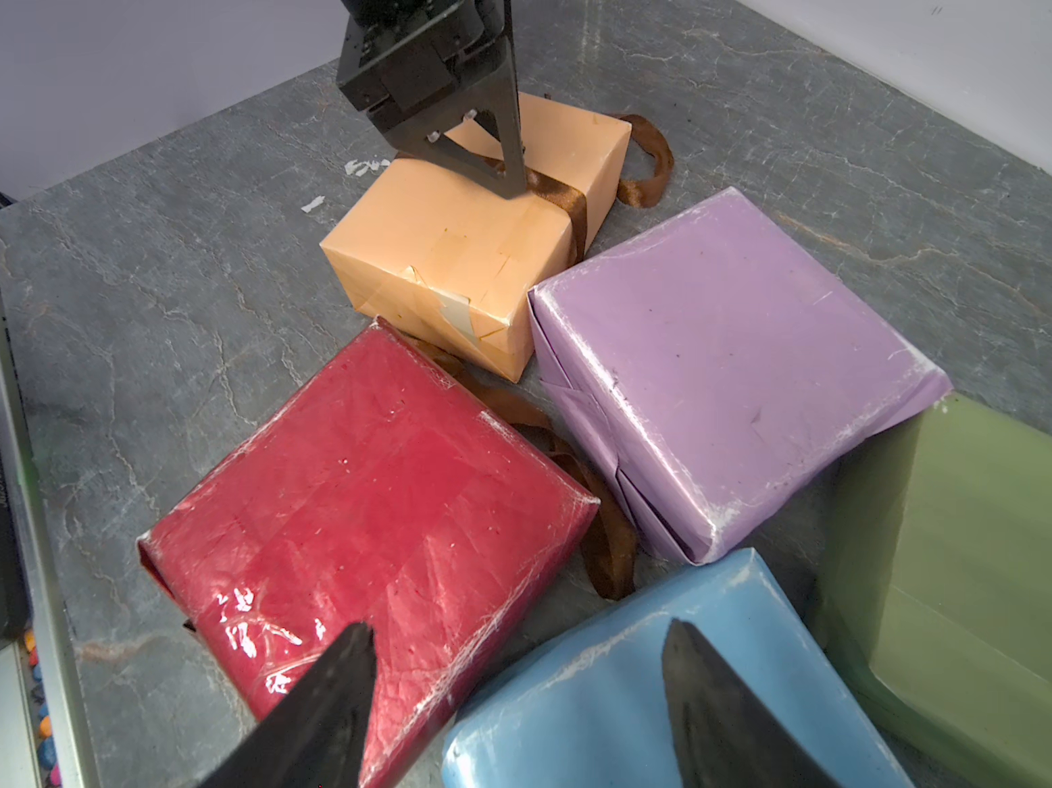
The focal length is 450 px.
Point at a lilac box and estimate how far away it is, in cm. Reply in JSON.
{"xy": [721, 369], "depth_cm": 19.9}
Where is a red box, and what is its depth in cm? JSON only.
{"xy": [387, 510], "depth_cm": 18.4}
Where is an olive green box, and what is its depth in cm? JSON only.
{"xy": [986, 614], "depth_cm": 17.0}
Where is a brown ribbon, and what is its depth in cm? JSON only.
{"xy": [608, 544], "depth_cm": 23.8}
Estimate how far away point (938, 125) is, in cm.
38.2
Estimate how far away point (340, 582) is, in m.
0.17
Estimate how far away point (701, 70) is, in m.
0.43
